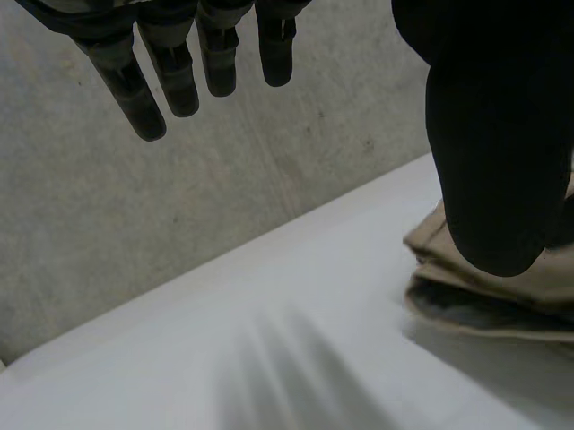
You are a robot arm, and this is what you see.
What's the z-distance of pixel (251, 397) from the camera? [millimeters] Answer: 328 mm.
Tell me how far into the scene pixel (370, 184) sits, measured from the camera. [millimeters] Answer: 730 mm.
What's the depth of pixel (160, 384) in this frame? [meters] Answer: 0.388 m.
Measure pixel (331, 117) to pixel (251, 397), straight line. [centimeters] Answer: 54.6 cm.
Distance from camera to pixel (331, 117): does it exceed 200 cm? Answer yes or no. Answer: No.
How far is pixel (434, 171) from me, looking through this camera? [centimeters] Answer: 66.7 cm.
